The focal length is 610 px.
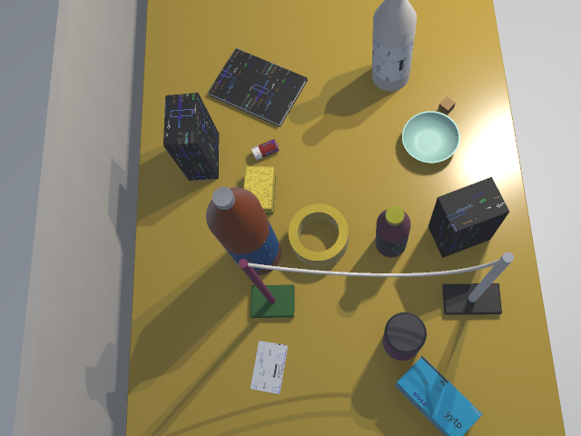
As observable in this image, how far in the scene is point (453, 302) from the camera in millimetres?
1074

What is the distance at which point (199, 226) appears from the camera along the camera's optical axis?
1.191 meters

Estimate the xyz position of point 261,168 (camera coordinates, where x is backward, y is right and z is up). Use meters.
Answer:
(-1.176, -0.055, 0.096)

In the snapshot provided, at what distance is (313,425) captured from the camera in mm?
1051

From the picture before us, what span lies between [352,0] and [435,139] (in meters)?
0.372

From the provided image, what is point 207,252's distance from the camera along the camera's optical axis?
117.3 cm

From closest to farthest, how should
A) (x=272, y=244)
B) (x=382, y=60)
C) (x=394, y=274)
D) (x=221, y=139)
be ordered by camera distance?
(x=394, y=274) < (x=272, y=244) < (x=382, y=60) < (x=221, y=139)

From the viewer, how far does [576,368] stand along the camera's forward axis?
1.628 metres

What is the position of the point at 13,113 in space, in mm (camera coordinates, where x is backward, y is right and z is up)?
(-2092, -953, 360)

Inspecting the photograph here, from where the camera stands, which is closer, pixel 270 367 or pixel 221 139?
pixel 270 367

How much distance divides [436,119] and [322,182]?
25.2cm

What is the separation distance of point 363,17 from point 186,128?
48.8cm

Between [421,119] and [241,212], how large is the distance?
0.477 metres

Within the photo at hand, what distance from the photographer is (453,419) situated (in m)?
0.955

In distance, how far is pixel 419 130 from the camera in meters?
1.195

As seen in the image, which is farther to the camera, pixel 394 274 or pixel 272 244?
pixel 272 244

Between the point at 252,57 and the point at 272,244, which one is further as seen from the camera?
the point at 252,57

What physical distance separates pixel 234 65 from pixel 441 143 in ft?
1.501

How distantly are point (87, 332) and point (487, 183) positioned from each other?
72.7 centimetres

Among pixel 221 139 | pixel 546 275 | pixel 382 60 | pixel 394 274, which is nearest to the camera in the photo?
pixel 394 274

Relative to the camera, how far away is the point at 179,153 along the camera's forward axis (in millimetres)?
1099

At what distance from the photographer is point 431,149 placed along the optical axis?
1.181 meters

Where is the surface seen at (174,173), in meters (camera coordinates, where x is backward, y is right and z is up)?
(-1.234, -0.235, 0.091)
